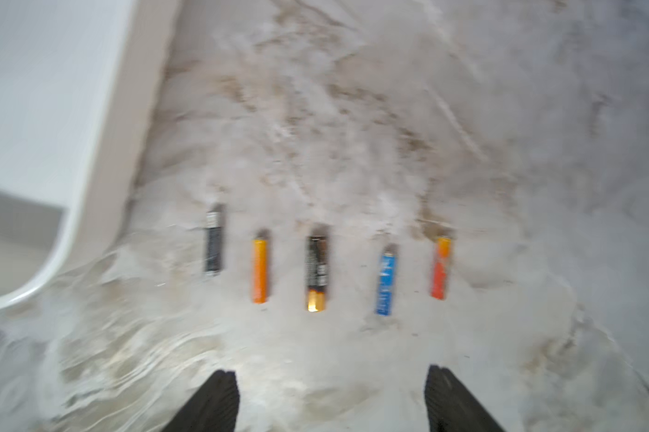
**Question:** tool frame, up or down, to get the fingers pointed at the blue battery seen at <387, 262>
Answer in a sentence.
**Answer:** In the gripper's frame, the vertical direction toward the blue battery seen at <387, 262> is down.

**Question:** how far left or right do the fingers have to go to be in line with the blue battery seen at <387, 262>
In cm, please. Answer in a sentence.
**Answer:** For the fingers to line up with the blue battery seen at <387, 262>, the hand should shift 4 centimetres right.

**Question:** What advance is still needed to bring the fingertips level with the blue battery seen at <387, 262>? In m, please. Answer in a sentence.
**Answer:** Ignoring sideways offset, the blue battery seen at <387, 262> is ahead of the fingertips along the approach axis by 0.12 metres.

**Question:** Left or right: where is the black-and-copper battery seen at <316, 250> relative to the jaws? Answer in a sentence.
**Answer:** To bring the tool in line with the black-and-copper battery seen at <316, 250>, nudge it left.

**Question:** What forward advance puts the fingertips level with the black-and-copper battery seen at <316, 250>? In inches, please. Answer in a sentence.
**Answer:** The approach-axis offset between the TCP and the black-and-copper battery seen at <316, 250> is 5 inches.

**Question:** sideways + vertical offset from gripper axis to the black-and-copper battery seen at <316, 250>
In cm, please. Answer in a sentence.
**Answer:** To center the black-and-copper battery seen at <316, 250> on the tool axis, the gripper moves 1 centimetre left and 3 centimetres down.

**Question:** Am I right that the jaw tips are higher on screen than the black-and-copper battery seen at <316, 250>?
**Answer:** No.

